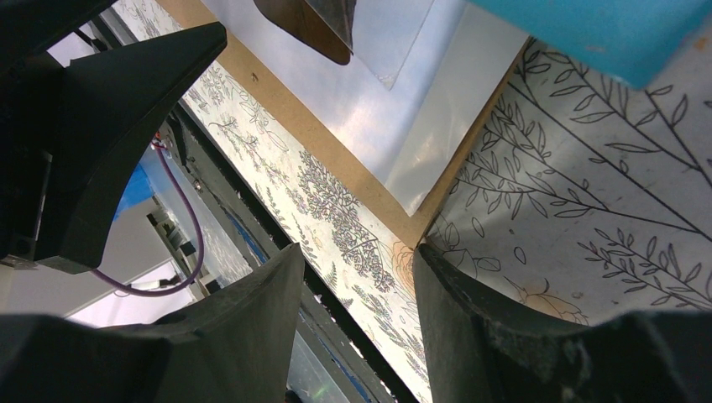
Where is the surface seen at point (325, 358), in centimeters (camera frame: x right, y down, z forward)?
(-3.3, 14.7, 34.9)

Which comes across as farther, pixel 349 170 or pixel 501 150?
pixel 349 170

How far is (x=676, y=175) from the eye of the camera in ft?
0.236

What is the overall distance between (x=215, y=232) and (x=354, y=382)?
0.275 metres

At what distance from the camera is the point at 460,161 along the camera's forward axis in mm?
109

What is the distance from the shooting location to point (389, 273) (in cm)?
18.2

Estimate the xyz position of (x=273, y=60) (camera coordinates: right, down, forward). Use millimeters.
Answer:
(-38, -64, 159)

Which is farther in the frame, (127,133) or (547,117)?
(127,133)

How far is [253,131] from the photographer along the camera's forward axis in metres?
0.226

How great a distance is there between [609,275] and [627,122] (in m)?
0.041

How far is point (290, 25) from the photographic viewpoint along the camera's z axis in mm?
136

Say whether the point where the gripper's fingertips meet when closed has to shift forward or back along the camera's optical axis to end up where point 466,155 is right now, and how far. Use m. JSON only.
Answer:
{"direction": "back", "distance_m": 0.041}

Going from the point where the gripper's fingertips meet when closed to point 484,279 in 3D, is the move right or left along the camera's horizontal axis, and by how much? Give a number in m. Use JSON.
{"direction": "right", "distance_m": 0.046}

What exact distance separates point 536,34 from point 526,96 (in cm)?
1.5

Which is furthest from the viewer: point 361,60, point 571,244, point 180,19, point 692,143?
point 180,19

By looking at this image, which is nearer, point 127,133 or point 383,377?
point 127,133

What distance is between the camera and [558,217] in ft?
0.316

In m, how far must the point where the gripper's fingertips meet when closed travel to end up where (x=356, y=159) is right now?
0.038

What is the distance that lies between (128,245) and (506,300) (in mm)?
2538

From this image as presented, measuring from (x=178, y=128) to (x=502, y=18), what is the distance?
1.170 ft

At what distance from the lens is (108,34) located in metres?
0.391

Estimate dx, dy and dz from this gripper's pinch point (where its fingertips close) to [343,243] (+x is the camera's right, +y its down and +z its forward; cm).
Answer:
(-0.8, 0.3, 5.5)

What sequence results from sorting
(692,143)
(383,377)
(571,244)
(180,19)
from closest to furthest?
(692,143) < (571,244) < (180,19) < (383,377)

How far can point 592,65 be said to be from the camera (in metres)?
0.071

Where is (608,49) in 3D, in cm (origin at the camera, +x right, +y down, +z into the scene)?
(4.7, -3.0, 6.8)

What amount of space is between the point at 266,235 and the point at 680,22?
0.289 m

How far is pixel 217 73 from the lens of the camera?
223 mm
